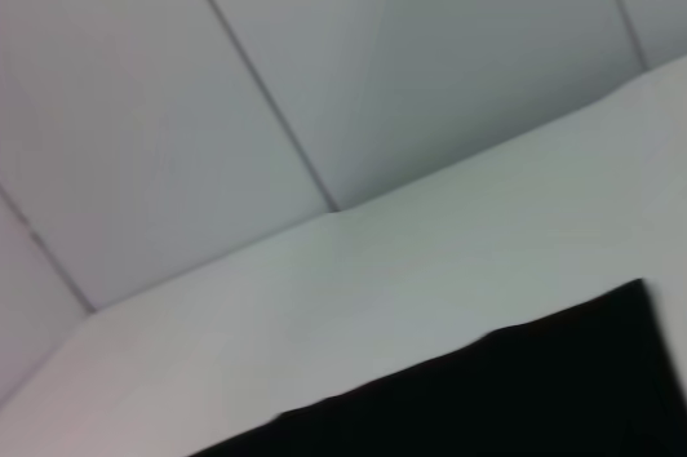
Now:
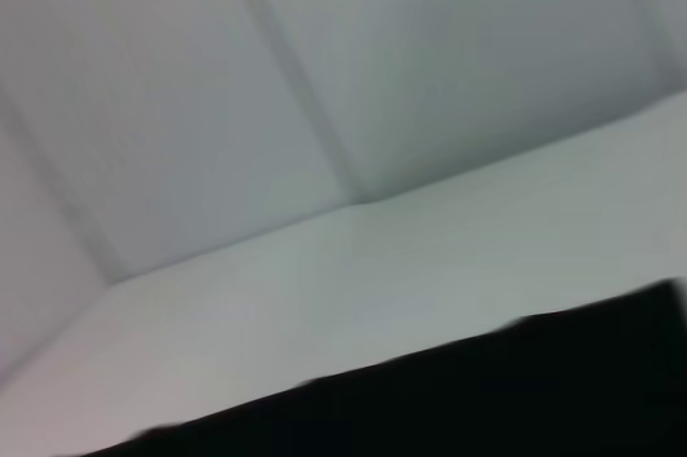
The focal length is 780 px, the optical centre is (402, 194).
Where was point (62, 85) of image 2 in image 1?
out of view
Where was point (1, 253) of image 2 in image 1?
out of view
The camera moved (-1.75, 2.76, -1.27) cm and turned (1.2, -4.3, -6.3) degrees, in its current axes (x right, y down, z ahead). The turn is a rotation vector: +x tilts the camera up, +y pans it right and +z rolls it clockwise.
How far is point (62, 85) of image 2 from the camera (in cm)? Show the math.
In image 1: out of view, so can't triangulate
Depth by eye ≈ 73.8 cm
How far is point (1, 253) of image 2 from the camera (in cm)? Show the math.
In image 1: out of view, so can't triangulate
Depth by eye ≈ 74.1 cm
